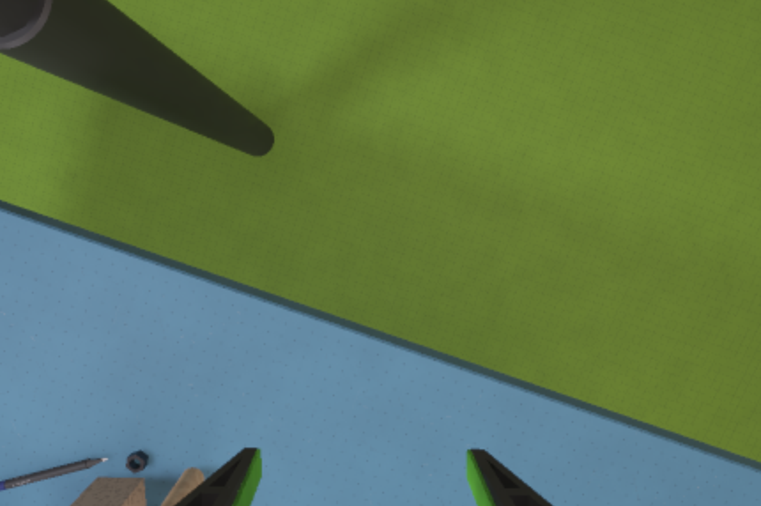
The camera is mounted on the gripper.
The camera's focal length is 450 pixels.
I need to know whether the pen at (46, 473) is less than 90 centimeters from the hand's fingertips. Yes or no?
yes
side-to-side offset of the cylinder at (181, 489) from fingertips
left: 15.4 centimeters
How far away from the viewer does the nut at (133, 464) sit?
about 40.8 centimeters
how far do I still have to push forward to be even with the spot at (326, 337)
about 25.4 centimeters
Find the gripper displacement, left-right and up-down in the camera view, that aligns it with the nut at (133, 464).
left: 20.9 centimeters, down: 15.6 centimeters
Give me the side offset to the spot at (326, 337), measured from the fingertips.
left: 3.2 centimeters
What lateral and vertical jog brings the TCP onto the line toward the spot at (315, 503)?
left: 4.3 centimeters, down: 19.5 centimeters
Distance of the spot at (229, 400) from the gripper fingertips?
about 29.8 centimeters
